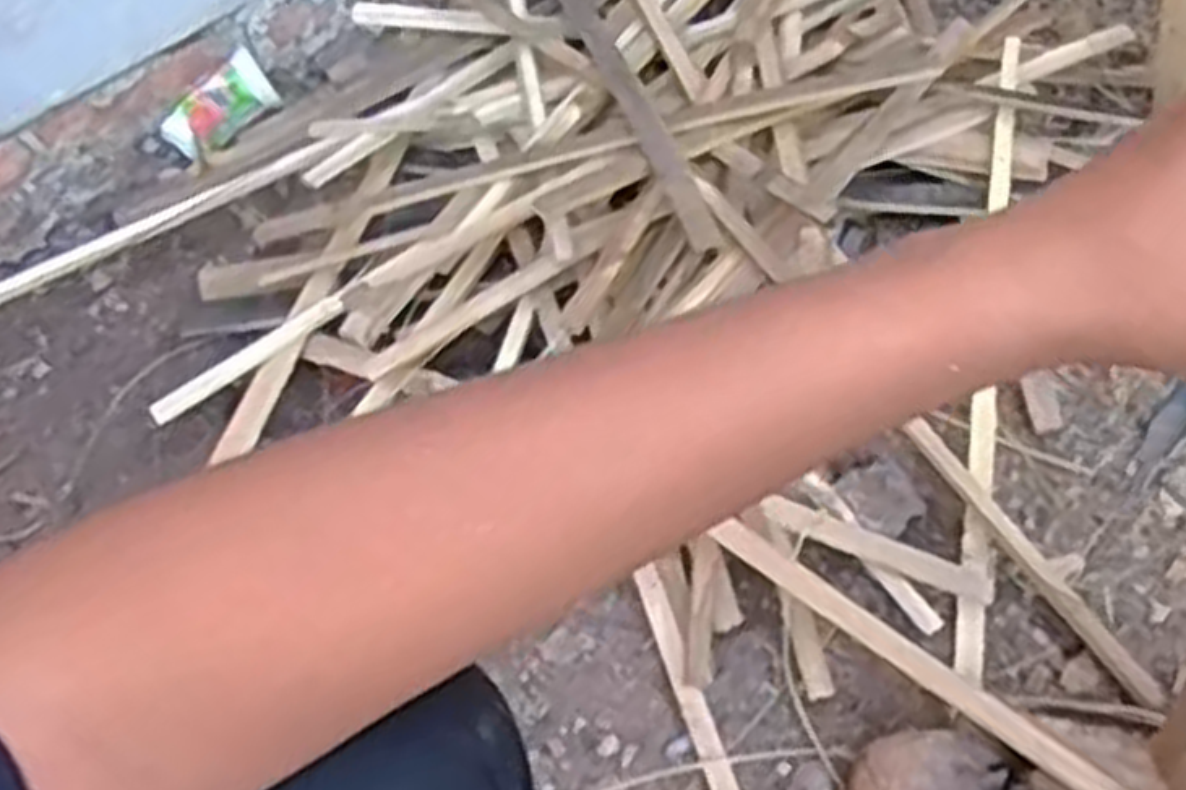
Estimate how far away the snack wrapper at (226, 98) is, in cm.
109.7
